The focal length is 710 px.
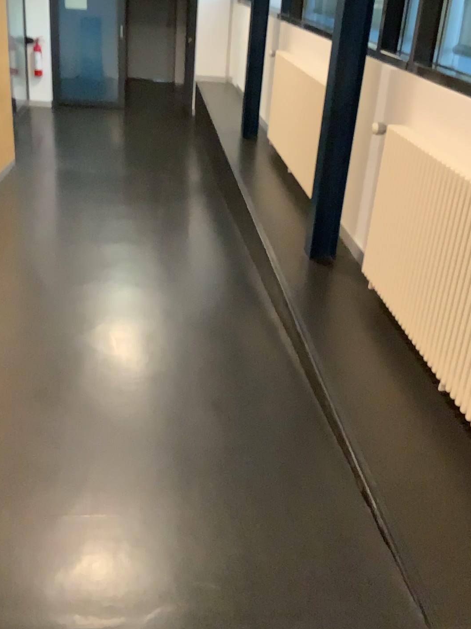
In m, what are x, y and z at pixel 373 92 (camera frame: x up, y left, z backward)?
(1.21, -0.76, -3.88)

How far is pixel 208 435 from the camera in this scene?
260cm

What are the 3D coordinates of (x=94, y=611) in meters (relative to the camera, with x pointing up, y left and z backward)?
(-0.73, 0.35, -1.76)

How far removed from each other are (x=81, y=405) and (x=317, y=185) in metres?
1.95

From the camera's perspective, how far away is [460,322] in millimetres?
2538

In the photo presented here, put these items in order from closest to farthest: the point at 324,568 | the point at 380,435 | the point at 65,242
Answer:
the point at 324,568 → the point at 380,435 → the point at 65,242

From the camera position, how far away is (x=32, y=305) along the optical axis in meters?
3.66

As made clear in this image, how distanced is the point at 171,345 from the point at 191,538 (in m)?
1.37

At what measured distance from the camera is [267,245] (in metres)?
4.33

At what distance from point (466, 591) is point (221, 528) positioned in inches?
27.4

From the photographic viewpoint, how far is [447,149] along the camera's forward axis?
9.46 ft

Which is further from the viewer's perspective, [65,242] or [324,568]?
[65,242]

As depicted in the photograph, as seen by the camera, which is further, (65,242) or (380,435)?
(65,242)

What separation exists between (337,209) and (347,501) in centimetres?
210

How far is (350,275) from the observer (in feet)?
12.8

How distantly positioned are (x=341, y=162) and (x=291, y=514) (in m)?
2.29

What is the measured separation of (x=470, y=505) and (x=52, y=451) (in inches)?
54.2

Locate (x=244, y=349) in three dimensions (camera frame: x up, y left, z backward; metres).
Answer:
(-0.16, -0.04, -3.34)

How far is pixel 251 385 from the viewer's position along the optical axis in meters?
2.99

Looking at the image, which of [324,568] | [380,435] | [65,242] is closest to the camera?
[324,568]

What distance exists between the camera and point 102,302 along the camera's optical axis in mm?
3769

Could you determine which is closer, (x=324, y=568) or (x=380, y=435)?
(x=324, y=568)

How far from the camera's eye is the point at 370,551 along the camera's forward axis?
2.03 metres
